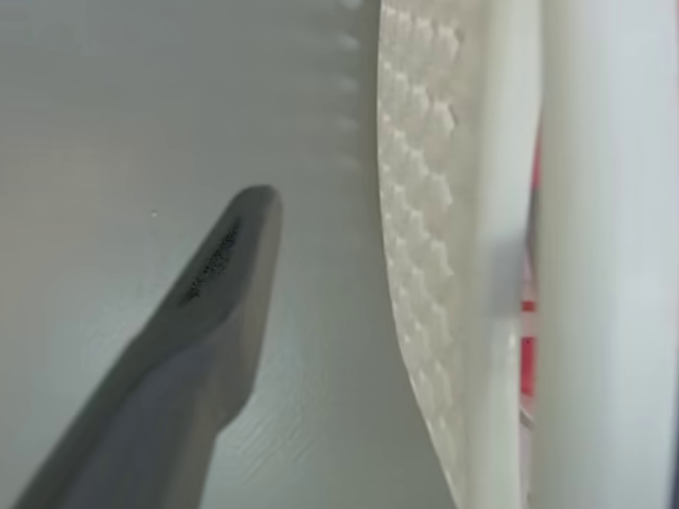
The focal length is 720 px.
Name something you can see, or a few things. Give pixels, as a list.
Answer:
- laundry basket [423,104]

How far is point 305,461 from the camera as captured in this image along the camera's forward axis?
25.7cm

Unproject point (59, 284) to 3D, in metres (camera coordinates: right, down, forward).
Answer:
(-0.079, 0.008, 0.208)

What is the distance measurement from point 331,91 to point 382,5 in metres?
0.029

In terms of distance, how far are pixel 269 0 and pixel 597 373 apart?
157 mm

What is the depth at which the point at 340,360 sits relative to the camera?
9.59 inches

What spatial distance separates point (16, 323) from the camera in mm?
209

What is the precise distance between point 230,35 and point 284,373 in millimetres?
111

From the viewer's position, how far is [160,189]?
0.670ft

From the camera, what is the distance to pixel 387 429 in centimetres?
26.0

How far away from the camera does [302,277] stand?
0.226m

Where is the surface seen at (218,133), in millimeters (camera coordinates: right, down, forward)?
(-34, -34, 201)

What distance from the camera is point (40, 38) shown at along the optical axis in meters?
0.180

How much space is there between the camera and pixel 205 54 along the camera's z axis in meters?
0.191
